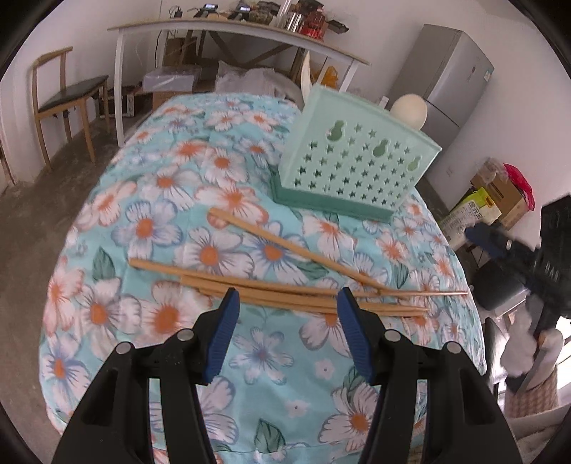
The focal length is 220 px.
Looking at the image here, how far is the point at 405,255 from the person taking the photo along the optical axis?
271 mm

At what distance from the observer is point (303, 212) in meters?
0.25

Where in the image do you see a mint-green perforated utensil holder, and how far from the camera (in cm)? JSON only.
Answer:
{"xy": [357, 157], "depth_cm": 21.8}

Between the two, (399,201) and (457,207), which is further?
(457,207)

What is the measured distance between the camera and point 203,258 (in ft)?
0.56

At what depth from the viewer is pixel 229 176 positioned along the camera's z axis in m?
0.23

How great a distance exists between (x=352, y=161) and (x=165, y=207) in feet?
0.64

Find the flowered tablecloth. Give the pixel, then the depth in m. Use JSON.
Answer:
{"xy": [171, 199], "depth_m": 0.188}

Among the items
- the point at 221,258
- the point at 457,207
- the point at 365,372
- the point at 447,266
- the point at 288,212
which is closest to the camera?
the point at 365,372

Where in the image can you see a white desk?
(232, 28)

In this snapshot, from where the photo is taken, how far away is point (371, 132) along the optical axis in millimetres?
192

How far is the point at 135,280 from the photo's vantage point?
0.14 metres

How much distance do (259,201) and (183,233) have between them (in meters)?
0.09

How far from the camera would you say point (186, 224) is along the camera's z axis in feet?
0.60

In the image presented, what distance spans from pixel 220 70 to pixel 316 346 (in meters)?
1.52

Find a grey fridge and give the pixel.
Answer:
(453,78)

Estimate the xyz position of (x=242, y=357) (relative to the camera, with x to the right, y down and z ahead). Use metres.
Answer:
(-0.030, 0.082, 0.137)

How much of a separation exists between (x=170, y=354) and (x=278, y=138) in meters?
0.34

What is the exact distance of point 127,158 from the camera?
0.22m

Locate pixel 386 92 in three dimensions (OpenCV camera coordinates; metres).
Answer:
(1.040, -1.526, 1.709)

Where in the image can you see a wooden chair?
(67, 93)

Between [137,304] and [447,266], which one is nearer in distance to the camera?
[137,304]
